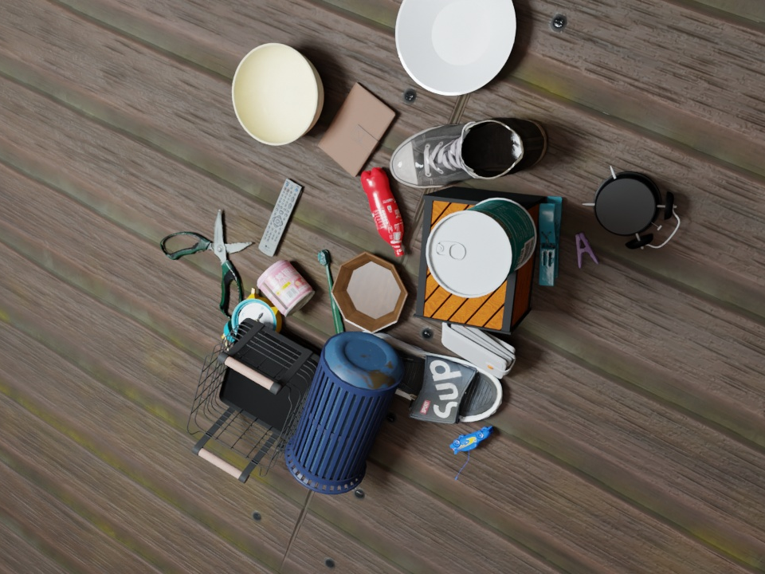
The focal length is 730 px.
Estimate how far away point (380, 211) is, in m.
1.117
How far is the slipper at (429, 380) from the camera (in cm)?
116.9
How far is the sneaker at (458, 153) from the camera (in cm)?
103.6
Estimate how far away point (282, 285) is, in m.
1.192
